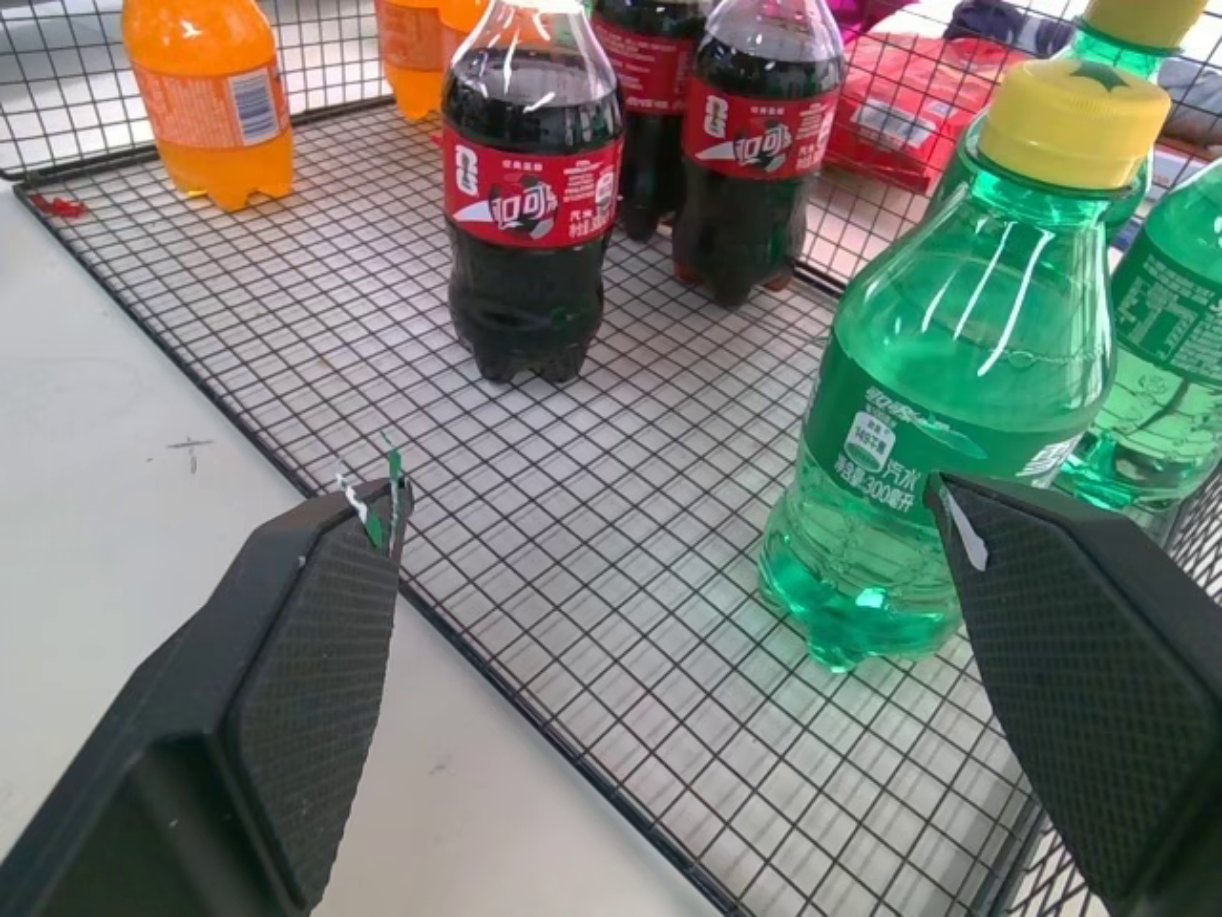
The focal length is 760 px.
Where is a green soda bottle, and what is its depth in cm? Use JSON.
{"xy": [969, 362], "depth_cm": 15.8}
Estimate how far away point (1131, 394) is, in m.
0.240
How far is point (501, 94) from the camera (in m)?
0.238
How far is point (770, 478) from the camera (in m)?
0.290
